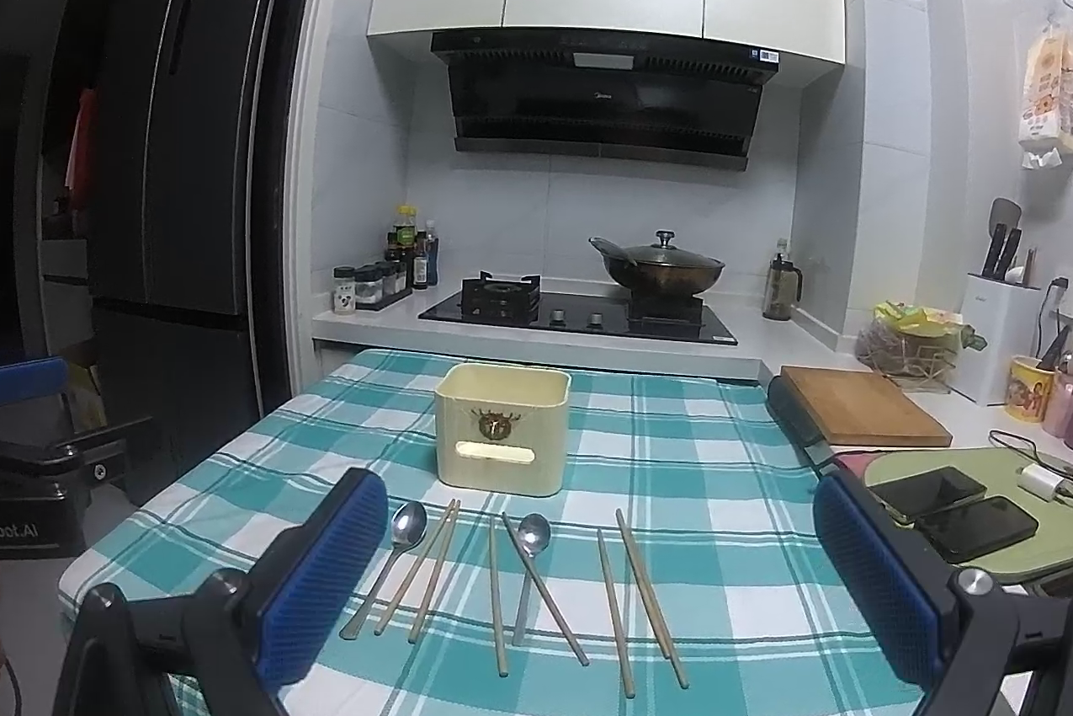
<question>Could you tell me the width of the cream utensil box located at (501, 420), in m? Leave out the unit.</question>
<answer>0.158</answer>
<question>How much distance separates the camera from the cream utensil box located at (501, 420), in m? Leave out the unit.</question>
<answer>0.587</answer>
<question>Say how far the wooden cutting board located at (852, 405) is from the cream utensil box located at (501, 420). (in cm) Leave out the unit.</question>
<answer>54.9</answer>
